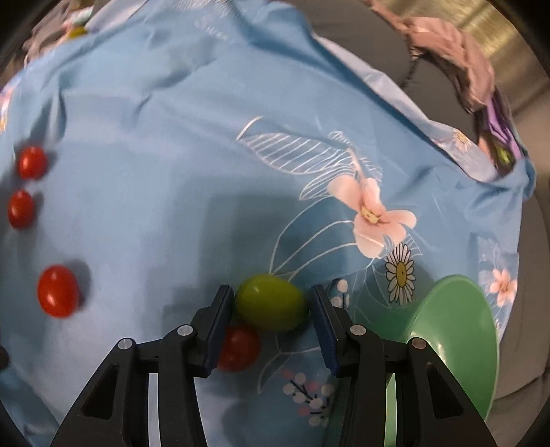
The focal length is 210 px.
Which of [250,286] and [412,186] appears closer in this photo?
[250,286]

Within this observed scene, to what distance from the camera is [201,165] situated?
0.460ft

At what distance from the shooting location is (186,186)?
0.135 meters

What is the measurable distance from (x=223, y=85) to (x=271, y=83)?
0.239ft

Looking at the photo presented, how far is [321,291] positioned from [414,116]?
0.410 metres

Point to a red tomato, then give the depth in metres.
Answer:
[241,347], 0.099 metres

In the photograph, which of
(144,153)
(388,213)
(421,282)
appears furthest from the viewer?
(421,282)

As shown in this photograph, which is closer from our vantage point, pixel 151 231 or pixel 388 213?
pixel 151 231

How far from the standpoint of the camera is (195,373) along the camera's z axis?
62 millimetres

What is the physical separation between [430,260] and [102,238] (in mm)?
339

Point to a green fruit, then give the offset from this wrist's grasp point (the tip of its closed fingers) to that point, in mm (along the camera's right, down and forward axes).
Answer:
[271,302], offset (-3, -3, -26)

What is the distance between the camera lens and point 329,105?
24.2 centimetres

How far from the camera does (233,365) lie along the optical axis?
0.097 metres

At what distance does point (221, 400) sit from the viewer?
0.321ft

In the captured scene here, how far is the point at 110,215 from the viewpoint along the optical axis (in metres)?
0.110

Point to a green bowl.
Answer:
[457, 330]

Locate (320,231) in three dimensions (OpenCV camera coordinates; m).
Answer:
(0.031, -0.003, 0.137)

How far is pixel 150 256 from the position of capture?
0.114m

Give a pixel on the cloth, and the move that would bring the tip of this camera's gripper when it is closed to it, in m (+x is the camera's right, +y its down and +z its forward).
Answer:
(172, 138), offset (-0.076, -0.109, 0.002)

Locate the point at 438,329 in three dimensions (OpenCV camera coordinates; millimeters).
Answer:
(167, 96, 151)

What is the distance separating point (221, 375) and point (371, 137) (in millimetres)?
301
